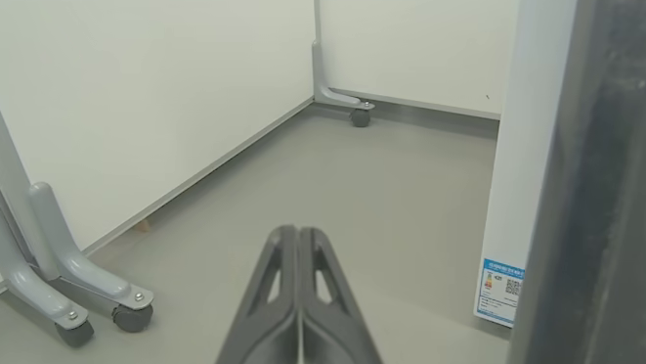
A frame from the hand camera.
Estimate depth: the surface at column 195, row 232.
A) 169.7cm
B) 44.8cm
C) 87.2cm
C
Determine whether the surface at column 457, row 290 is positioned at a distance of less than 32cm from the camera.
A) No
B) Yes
A
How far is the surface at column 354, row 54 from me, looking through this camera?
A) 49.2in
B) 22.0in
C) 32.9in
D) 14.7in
A
